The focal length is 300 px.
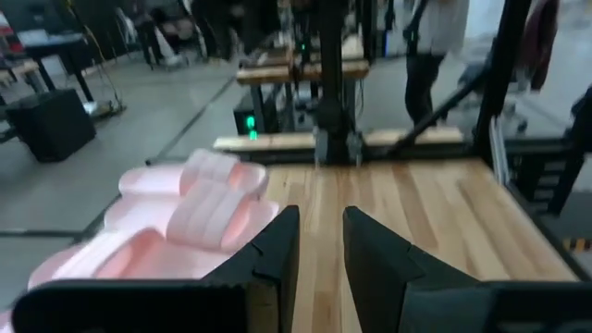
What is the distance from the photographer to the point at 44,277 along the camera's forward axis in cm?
31.7

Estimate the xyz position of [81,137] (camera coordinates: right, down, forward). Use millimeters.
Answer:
(-2346, -347, 3219)

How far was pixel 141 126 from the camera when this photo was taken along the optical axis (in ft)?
11.758

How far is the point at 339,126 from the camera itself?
77.4 cm

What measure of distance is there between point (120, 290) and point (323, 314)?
47.6cm

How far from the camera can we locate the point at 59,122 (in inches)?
117.62

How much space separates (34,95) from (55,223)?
174.5 centimetres

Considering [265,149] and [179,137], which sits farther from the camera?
[179,137]

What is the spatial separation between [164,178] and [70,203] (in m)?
2.414

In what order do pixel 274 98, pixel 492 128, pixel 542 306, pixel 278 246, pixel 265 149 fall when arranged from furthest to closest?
pixel 274 98 > pixel 265 149 > pixel 492 128 > pixel 278 246 > pixel 542 306

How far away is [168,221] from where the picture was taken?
0.368 metres

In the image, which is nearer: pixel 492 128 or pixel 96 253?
pixel 96 253

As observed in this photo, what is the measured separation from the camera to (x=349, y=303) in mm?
471

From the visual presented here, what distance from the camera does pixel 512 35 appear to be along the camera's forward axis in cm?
61.1

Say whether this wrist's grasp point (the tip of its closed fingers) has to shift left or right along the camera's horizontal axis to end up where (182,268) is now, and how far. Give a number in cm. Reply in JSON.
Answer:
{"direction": "left", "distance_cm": 14.3}

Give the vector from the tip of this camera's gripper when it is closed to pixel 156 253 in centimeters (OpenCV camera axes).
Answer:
(-17.9, 8.2, 24.7)

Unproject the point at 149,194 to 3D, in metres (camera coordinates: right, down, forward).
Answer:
(-0.228, 0.039, 0.457)

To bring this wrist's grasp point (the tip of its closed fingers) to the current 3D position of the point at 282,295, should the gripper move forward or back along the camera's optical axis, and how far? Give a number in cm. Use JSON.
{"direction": "back", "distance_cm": 4.5}

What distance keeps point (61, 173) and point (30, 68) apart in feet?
4.213

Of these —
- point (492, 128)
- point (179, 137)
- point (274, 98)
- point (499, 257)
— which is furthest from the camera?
point (179, 137)

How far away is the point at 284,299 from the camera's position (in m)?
0.068

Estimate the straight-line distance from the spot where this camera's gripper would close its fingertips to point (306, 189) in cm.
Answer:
63.9

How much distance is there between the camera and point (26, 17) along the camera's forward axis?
347.6cm

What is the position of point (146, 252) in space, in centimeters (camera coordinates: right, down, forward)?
(-18.1, 9.9, 35.5)

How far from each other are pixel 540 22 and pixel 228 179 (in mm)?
3219

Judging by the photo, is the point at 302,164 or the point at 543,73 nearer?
the point at 302,164

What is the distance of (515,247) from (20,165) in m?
4.067
